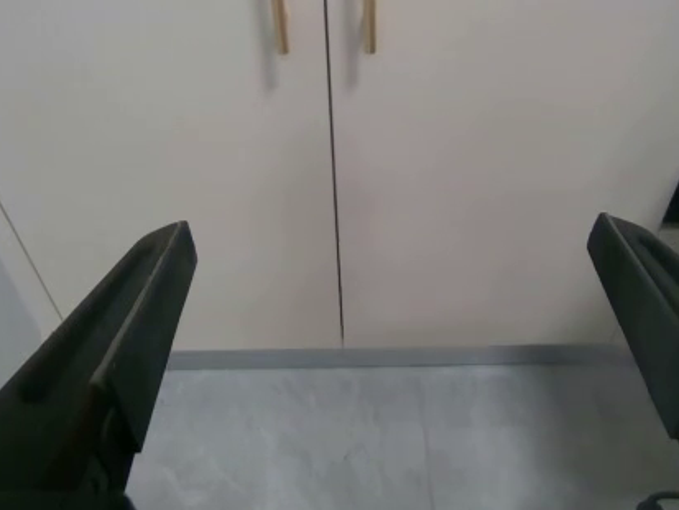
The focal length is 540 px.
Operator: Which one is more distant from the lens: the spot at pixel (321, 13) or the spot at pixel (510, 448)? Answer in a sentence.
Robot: It's the spot at pixel (510, 448).
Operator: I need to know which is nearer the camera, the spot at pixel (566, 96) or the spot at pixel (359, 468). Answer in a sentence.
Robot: The spot at pixel (566, 96) is nearer the lens.
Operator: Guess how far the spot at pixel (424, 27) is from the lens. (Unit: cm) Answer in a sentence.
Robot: I'd say 50.3 cm.
